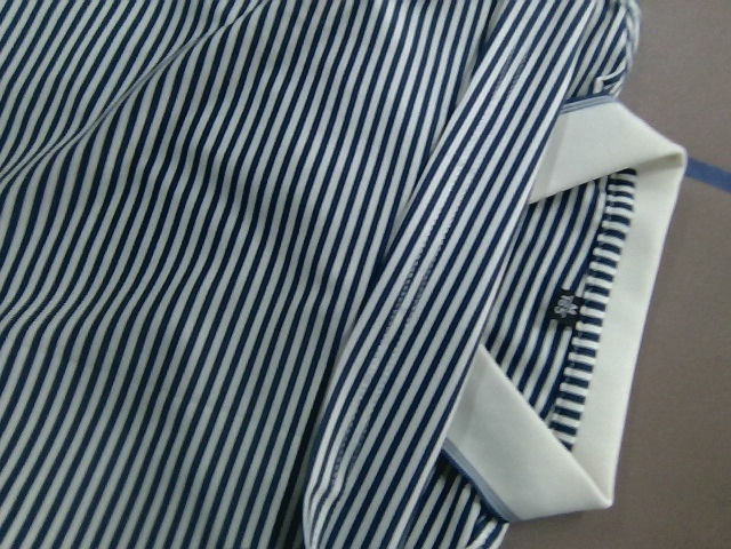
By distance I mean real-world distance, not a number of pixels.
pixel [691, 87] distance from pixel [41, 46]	299 mm
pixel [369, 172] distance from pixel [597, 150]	102 mm
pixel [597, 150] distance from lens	234 mm
